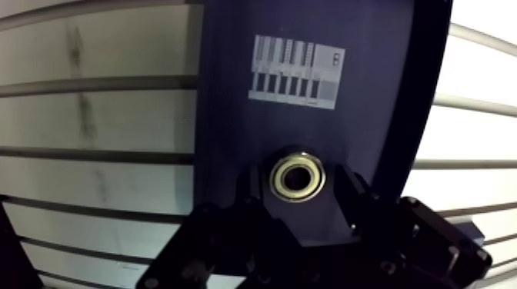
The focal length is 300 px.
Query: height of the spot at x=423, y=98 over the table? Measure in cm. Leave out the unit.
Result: 1.6
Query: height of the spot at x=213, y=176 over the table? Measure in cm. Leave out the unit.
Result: 0.0
